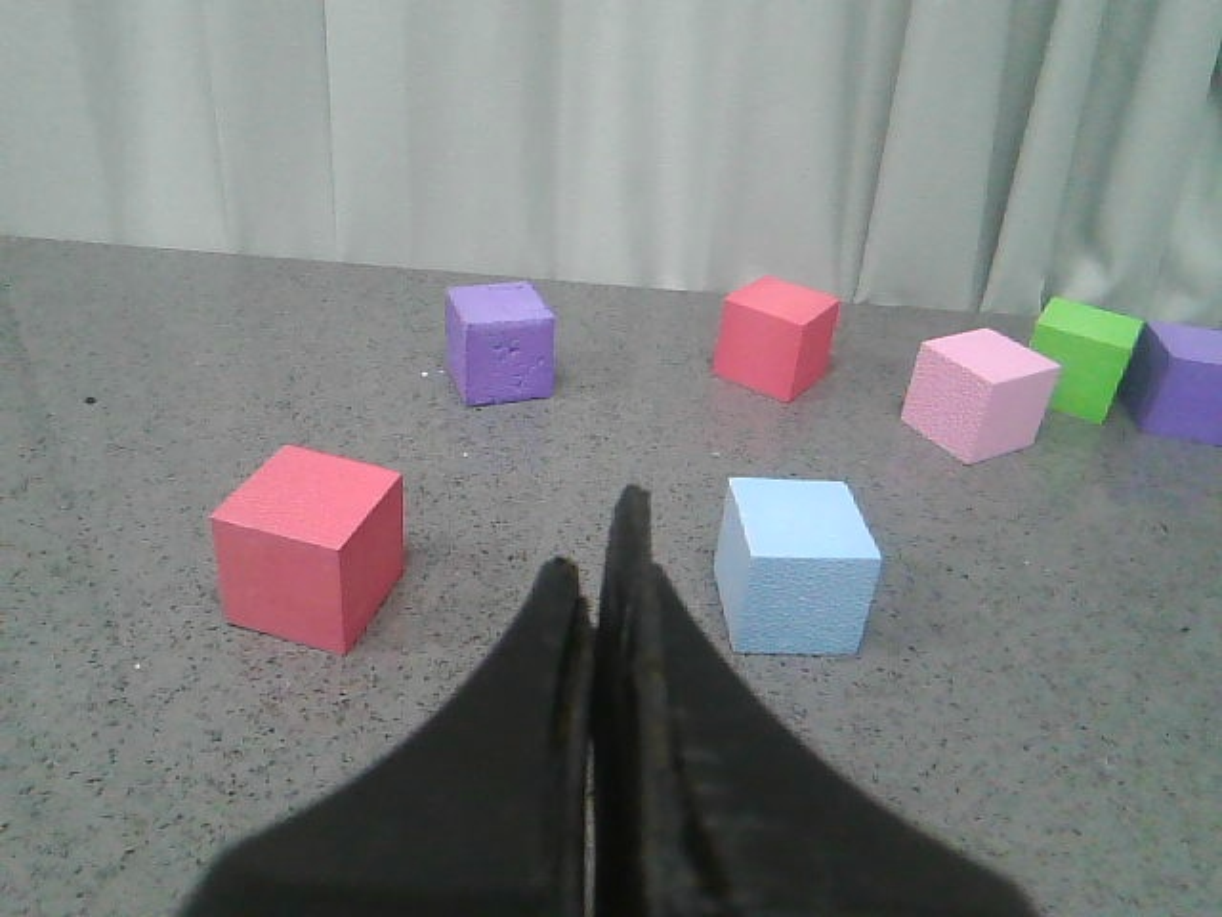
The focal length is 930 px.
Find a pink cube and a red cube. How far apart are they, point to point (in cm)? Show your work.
Pink cube: pixel (308, 539), depth ≈ 39.2 cm
Red cube: pixel (778, 325), depth ≈ 62.9 cm
Difference in the image plane ≈ 26.3 cm
Depth difference = 62.9 − 39.2 = 23.7 cm
Distance = √(difference in the image plane² + depth difference²) = √(26.3² + 23.7²) = 35.4 cm
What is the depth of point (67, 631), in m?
0.42
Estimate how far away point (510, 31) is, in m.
0.71
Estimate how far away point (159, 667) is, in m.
0.41
